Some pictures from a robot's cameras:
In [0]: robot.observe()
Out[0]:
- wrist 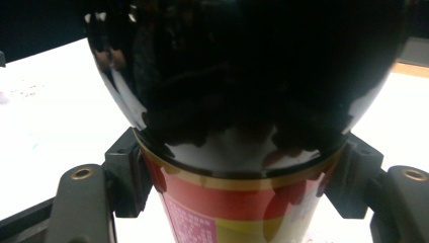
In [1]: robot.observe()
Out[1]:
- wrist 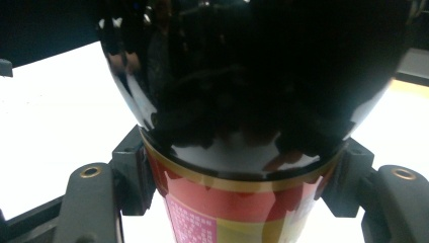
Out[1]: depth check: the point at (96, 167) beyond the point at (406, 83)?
No
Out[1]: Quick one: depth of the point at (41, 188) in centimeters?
21.2
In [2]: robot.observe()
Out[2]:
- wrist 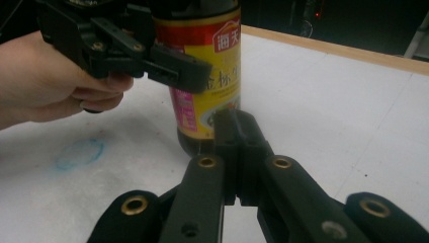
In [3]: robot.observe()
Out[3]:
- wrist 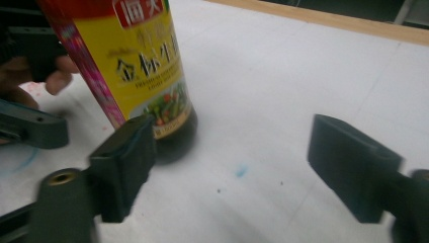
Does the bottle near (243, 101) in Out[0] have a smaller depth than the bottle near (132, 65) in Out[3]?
Yes
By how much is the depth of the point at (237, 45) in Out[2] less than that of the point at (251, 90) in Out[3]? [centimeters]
7.7
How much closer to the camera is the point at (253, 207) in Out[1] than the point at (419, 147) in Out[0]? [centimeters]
15.8
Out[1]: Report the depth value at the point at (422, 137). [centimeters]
26.2
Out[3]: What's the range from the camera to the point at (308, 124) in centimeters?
19.0
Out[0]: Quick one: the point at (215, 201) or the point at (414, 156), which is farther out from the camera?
point at (414, 156)
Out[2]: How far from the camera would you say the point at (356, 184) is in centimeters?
18.1
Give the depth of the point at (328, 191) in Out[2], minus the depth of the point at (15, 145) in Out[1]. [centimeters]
-8.2
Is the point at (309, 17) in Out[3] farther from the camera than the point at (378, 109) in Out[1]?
Yes
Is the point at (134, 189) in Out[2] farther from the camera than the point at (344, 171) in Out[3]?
Yes
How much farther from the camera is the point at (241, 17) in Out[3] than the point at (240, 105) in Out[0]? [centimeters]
32.3
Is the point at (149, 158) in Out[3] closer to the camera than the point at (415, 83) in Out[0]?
Yes
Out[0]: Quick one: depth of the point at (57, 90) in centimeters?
34.1
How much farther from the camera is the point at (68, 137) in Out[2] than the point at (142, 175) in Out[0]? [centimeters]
17.4
